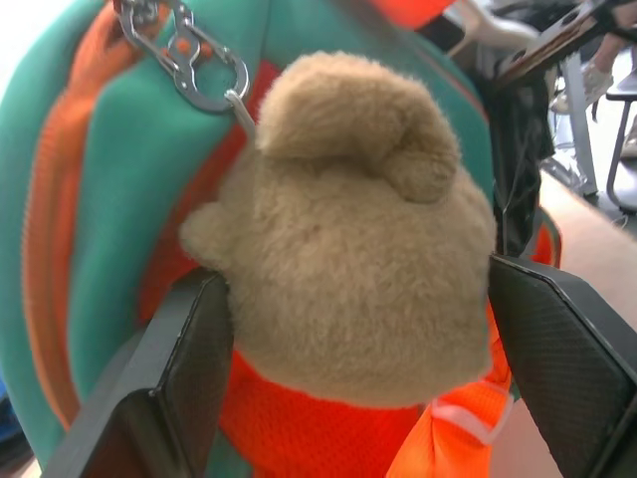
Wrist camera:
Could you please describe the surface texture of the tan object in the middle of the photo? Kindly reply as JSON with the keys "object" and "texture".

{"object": "tan plush toy", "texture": "soft, short and fuzzy"}

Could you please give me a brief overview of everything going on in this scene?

A tan plush toy hangs from a metal clasp in front of green and orange fabric, with dark gripper fingers on either side of it. In the blurry background at the upper right, there are metal furniture legs and what looks like part of a person's leg and shoe.

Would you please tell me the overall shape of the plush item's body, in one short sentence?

It is plump and rounded, with small stubby bumps sticking out.

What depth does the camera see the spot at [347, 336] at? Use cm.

7.8 centimetres.

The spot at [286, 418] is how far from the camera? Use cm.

11.2 centimetres.

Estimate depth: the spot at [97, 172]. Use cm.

8.3 centimetres.

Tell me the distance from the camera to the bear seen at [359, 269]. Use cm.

7.8 centimetres.

